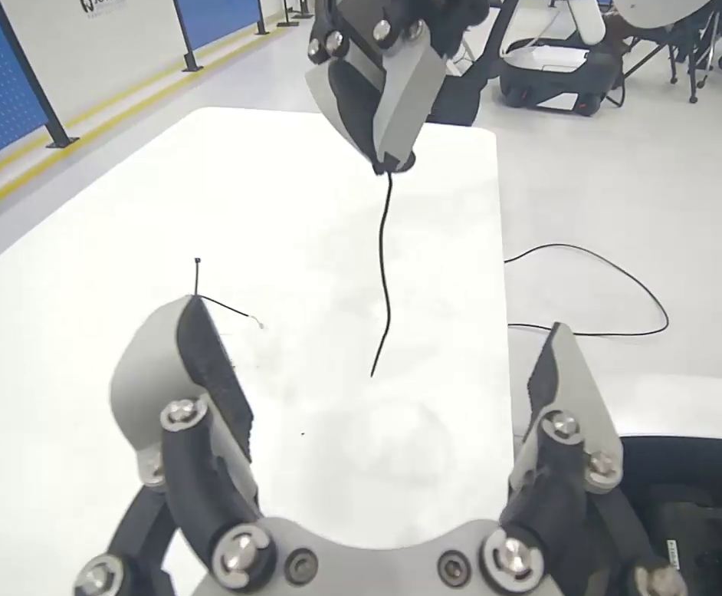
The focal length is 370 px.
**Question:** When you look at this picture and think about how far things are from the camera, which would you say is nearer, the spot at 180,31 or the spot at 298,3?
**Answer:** the spot at 180,31

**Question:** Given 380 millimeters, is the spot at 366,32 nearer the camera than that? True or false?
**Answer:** true

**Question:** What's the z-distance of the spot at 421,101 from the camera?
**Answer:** ~153 millimeters

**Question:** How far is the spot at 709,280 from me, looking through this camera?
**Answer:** ~1165 millimeters

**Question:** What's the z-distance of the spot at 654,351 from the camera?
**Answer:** ~982 millimeters

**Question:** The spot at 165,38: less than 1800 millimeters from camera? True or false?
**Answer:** false

